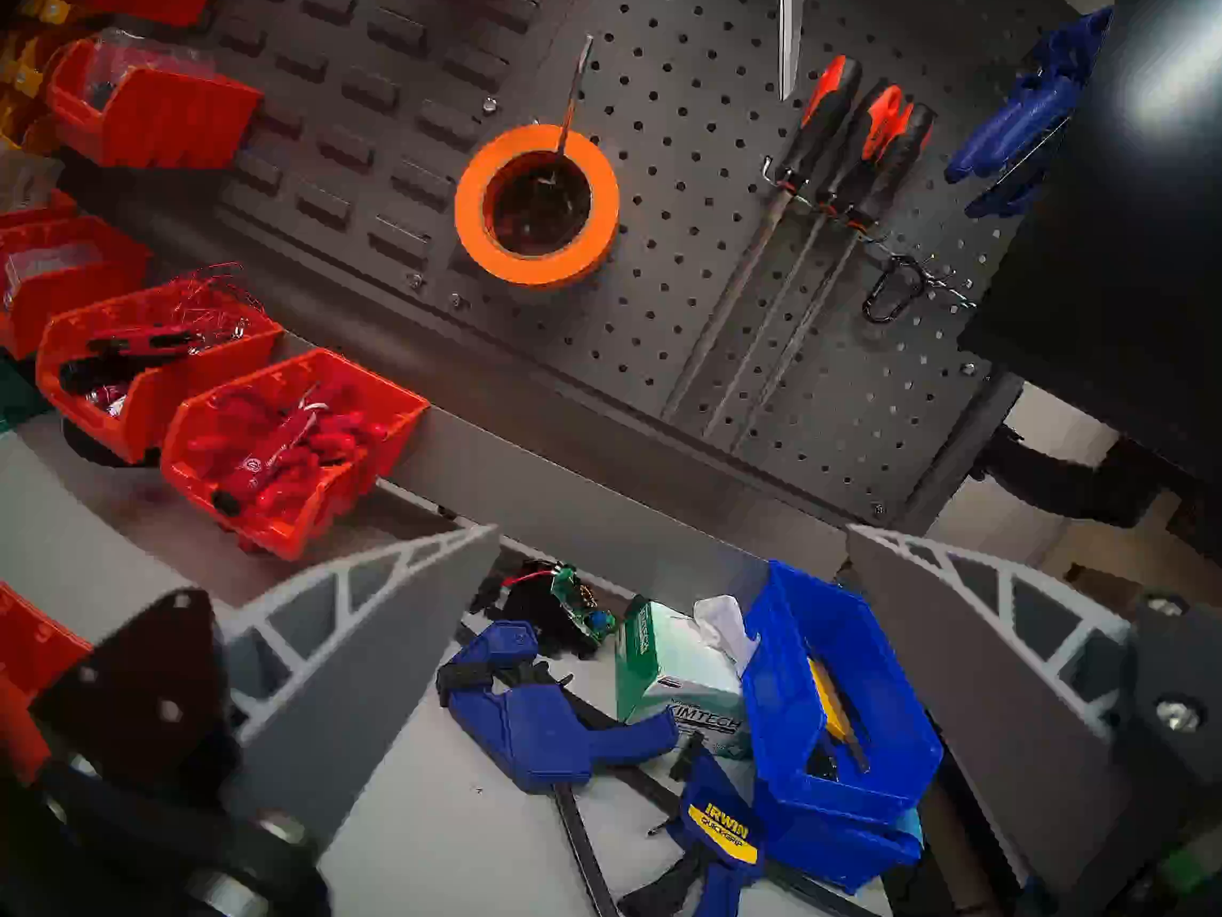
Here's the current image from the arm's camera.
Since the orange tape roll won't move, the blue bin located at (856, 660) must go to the left in the image to meet it.
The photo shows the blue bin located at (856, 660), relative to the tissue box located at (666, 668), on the right.
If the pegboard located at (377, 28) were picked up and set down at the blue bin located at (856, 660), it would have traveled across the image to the right.
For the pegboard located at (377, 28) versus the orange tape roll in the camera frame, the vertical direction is up.
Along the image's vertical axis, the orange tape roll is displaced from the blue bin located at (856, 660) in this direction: up.
